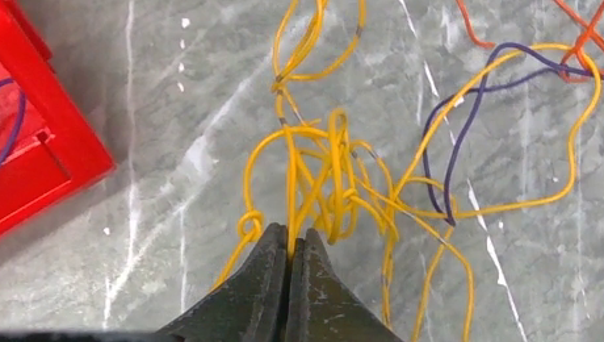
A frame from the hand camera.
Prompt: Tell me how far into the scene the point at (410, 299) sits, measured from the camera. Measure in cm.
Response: Roughly 24.4 cm.

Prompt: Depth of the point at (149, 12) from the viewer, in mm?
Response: Its depth is about 250 mm.

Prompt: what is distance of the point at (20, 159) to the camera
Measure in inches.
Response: Around 7.5 in.

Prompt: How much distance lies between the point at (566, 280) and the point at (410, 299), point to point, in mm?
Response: Straight line: 76 mm.

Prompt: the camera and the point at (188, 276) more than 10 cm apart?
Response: yep

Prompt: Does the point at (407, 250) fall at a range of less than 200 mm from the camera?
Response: nope

